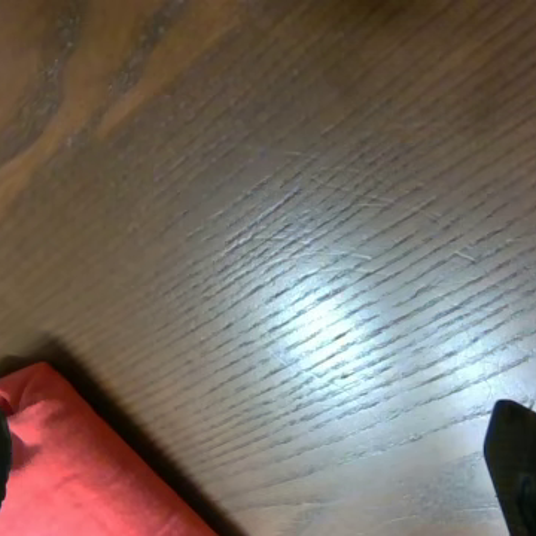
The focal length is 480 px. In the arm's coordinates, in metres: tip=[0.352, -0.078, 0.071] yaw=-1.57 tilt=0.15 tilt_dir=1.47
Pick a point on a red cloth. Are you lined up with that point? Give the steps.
Red cloth: at (85, 490)
Spot straight below the gripper: (281, 272)
Error right in the image ≈ -0.079 m
Error up in the image ≈ -0.099 m
Image right, in the arm's axes = (cos(yaw), sin(yaw)) = (cos(-1.57), sin(-1.57)) = (0.001, -1.000)
Image up, in the arm's axes = (-sin(yaw), cos(yaw)) = (1.000, 0.001)
Move = error right × image right + error up × image up = -0.079 × (0.001, -1.000) + (-0.099) × (1.000, 0.001) = (-0.099, 0.079) m
New position = tip + move = (0.352, -0.078) + (-0.099, 0.079) = (0.253, 0.001) m
Length of the move = √((-0.099)² + 0.079²) = 0.127 m
Lined up (within 0.02 m)? 0.127 ≥ 0.02, so no
